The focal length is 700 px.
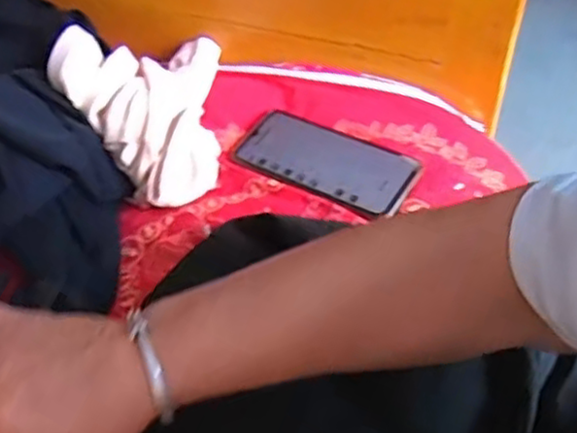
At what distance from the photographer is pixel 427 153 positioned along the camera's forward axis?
626 millimetres

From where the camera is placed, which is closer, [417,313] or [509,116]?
[417,313]

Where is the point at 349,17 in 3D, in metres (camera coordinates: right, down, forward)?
(0.055, -0.180, 0.640)

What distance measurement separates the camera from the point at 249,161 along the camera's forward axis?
2.101ft

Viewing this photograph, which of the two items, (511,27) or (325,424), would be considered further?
(511,27)

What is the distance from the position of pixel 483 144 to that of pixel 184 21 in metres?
0.320

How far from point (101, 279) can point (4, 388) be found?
249mm

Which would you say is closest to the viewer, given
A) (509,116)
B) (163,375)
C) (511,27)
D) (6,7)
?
(163,375)

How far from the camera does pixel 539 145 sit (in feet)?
4.667

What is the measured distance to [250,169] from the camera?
63.5 cm

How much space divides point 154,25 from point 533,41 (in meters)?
1.113

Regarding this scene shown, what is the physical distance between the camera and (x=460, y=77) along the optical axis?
645 mm

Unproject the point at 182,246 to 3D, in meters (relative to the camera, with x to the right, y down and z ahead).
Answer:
(-0.091, 0.025, 0.592)

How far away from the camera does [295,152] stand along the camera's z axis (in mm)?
633

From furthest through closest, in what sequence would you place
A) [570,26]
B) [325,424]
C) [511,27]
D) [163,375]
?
[570,26] > [511,27] > [325,424] > [163,375]

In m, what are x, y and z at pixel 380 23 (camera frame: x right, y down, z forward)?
(0.082, -0.172, 0.631)

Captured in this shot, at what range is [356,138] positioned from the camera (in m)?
0.640

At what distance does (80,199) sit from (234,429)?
26.2 centimetres

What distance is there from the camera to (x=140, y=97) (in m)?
0.637

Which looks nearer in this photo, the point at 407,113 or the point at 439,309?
the point at 439,309

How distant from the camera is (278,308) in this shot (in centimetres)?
33.7

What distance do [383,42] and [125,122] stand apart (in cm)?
24.5

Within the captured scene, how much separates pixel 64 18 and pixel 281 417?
49.6cm
